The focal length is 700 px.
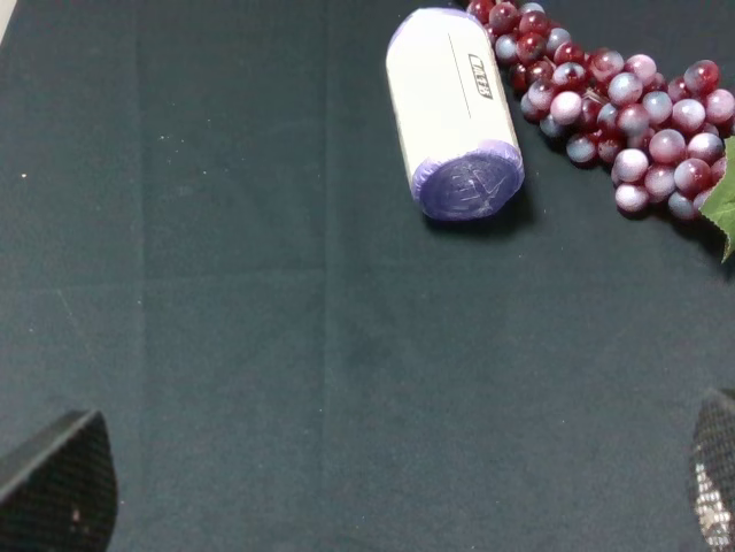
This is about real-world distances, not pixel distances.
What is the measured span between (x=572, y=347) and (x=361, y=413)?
0.120 m

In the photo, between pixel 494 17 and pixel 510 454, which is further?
pixel 494 17

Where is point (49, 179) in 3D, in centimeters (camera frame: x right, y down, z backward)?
(-19.6, -5.7, -43.7)

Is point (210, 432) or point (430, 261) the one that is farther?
point (430, 261)

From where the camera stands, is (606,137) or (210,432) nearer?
(210,432)

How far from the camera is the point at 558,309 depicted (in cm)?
39.0

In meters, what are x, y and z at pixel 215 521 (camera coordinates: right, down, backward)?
(-0.072, 0.118, -0.334)

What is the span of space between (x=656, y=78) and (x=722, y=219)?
0.099 metres

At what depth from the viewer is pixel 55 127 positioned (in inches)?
18.07

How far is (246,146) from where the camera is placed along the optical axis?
1.478 ft

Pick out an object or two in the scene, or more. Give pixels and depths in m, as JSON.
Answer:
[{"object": "grapes", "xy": [620, 109], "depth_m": 0.403}, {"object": "canister", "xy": [450, 109], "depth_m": 0.384}]

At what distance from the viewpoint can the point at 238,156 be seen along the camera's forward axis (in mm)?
446

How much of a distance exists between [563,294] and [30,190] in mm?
326

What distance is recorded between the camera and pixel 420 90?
39.9 cm

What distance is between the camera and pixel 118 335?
383 mm

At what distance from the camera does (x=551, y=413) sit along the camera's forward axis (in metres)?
0.360

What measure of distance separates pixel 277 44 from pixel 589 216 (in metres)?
0.248

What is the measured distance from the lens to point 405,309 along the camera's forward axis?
39.0cm
